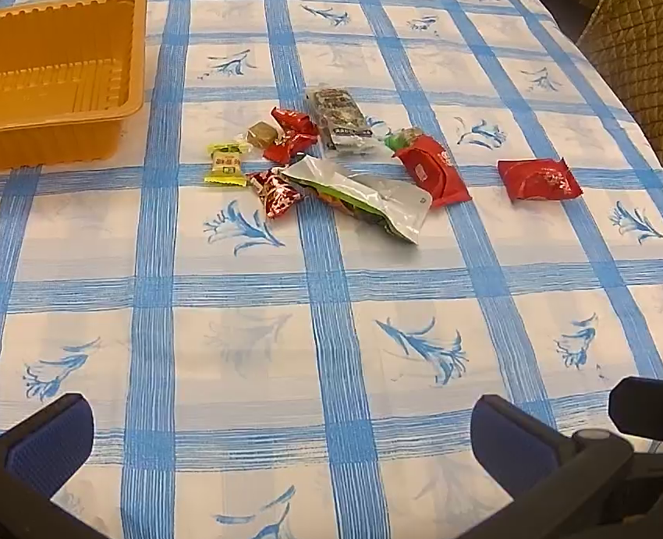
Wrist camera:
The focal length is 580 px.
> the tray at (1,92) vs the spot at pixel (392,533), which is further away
the tray at (1,92)
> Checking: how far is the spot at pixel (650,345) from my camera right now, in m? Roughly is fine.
0.41 metres
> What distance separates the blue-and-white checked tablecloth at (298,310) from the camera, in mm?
385 millimetres
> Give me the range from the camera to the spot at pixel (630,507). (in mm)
81 millimetres
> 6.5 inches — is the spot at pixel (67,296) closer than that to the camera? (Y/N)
N
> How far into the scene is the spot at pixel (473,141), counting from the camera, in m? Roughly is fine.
0.53 metres
